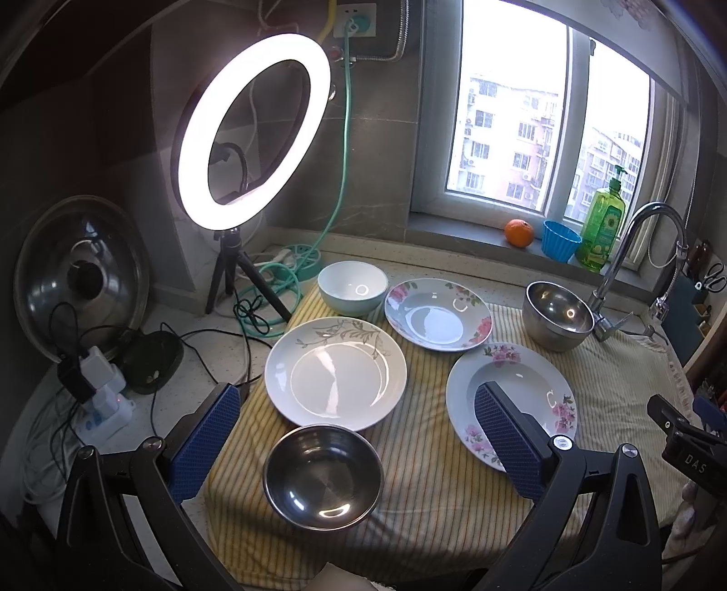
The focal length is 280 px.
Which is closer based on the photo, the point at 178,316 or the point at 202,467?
the point at 202,467

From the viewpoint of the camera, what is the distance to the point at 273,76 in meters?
0.44

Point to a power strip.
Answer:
[102, 409]

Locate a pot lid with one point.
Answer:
[82, 277]

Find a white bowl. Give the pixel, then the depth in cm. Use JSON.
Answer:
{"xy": [352, 282], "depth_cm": 47.1}

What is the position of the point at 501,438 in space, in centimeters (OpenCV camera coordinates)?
(5.2, 4.9, 8.3)

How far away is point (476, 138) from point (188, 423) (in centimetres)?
75.0

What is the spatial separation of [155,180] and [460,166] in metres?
0.68

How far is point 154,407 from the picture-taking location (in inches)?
12.88

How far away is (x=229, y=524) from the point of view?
0.21 m

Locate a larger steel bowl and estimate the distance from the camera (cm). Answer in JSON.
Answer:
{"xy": [558, 315], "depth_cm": 42.0}

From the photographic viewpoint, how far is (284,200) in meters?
0.64

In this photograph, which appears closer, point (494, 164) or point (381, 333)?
point (381, 333)

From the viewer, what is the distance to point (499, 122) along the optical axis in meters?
0.52

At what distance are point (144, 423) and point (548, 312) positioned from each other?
2.314ft

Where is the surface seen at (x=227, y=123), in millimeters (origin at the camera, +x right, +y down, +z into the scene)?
(-253, -345, 417)

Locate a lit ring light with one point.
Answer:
(255, 123)

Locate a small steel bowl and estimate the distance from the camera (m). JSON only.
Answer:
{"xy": [324, 478], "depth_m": 0.243}

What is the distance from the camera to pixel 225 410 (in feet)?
0.31

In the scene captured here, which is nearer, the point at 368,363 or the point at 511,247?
the point at 368,363

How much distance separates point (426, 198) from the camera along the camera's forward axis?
67.1cm

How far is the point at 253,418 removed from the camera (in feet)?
1.01

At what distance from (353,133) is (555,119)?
1.715ft
